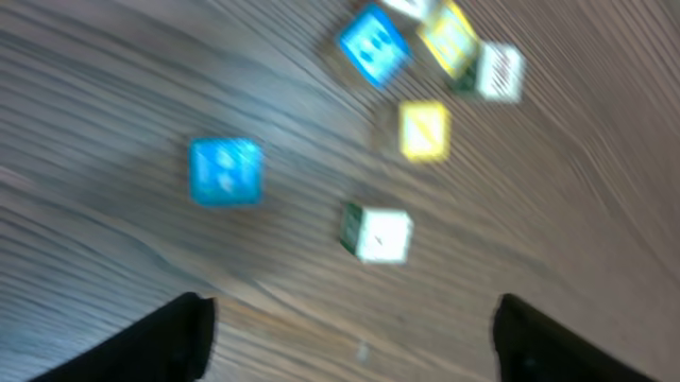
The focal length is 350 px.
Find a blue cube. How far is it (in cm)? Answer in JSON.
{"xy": [226, 169], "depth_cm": 16.5}
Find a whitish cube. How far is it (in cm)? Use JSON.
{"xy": [379, 233], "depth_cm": 20.6}
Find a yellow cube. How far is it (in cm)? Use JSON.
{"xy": [424, 129], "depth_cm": 20.2}
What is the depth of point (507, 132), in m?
0.269
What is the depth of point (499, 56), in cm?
21.3
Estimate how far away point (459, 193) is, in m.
0.262
